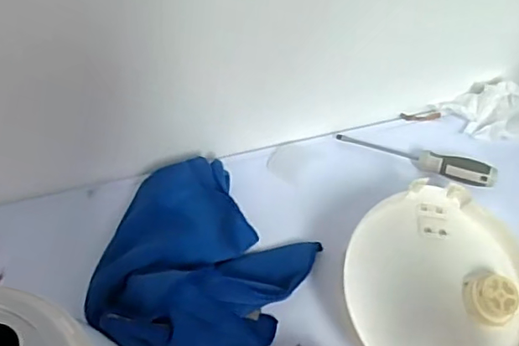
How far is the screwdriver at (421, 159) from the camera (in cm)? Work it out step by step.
Edges: (336, 134), (496, 179)
Physical size parallel to the image plane: about 19.0 cm
Apparent size = sqrt((496 - 336)^2 + (179 - 134)^2) = 166 px
Focal length: about 550 px
Depth = focal length * physical size / apparent size = 550 * 19.0 / 166 = 63.0 cm
